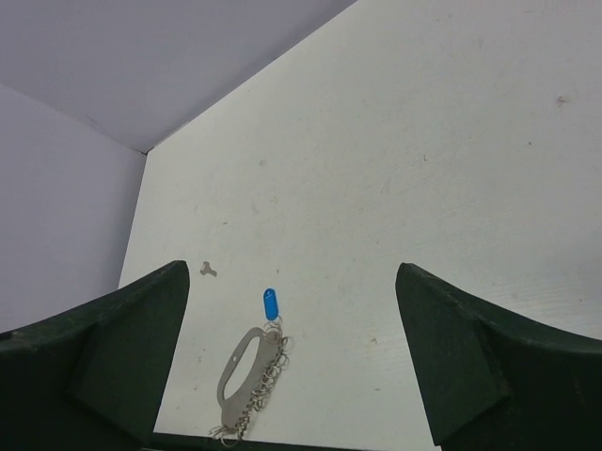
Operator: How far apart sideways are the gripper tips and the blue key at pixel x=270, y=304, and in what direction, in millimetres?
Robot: left: 38 millimeters
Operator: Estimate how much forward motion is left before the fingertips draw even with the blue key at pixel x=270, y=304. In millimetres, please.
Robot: approximately 173 millimeters
